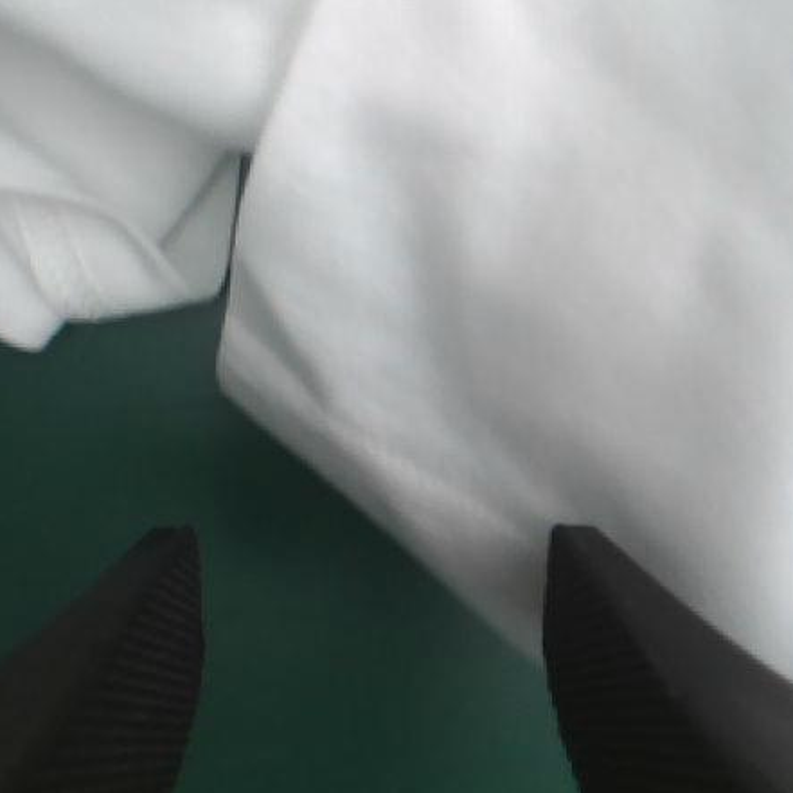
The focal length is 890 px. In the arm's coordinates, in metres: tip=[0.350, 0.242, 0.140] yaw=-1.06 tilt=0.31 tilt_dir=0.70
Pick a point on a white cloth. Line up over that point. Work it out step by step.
White cloth: pixel (587, 227)
Going straight down, the gripper lands at: (377, 510)
Error right in the image ≈ 0.028 m
Error up in the image ≈ 0.050 m
Image right, in the arm's axes = (cos(yaw), sin(yaw)) = (cos(-1.06), sin(-1.06)) = (0.489, -0.872)
Image up, in the arm's axes = (-sin(yaw), cos(yaw)) = (0.872, 0.489)
Move = error right * image right + error up * image up = 0.028 * (0.489, -0.872) + 0.050 * (0.872, 0.489) = (0.057, 0.000) m
New position = tip + move = (0.350, 0.242) + (0.057, 0.000) = (0.407, 0.242) m
Length of the move = sqrt(0.057^2 + 0.000^2) = 0.057 m
Already lined up (within 0.02 m)? 0.057 >= 0.02, so no
